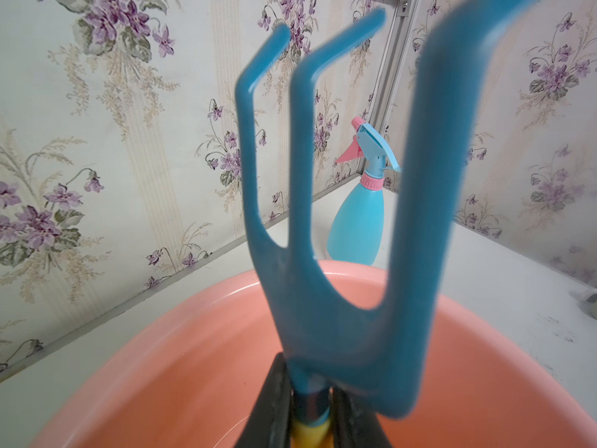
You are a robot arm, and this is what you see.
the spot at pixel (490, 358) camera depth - 12 cm
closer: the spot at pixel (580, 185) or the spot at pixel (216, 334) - the spot at pixel (216, 334)
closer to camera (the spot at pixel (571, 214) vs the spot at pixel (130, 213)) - the spot at pixel (130, 213)
